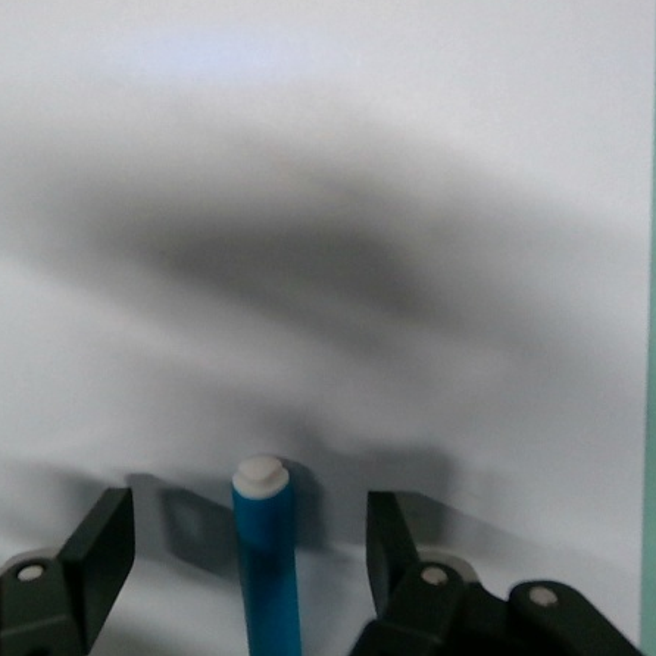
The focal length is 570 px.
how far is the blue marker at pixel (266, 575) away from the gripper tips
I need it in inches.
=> Distance is 0.6 inches.
